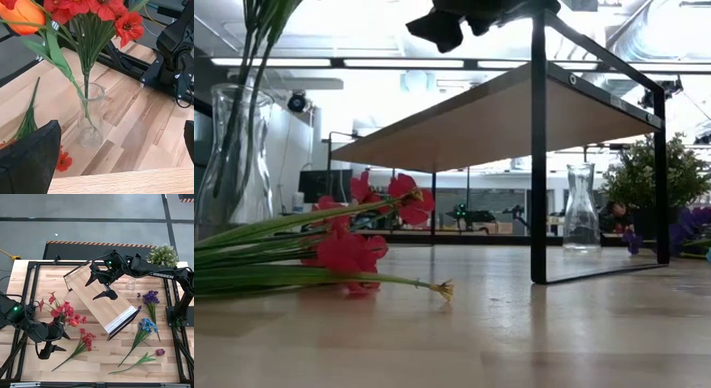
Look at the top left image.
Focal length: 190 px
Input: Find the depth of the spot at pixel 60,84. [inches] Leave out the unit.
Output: 21.4
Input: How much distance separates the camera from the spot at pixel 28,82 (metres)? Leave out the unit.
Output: 0.541
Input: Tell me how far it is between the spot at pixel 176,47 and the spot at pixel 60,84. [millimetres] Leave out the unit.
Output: 316
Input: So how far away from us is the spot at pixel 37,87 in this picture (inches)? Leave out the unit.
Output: 20.8
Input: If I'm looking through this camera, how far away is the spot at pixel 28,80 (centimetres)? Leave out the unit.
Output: 54.6
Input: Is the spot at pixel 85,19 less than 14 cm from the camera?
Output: nope
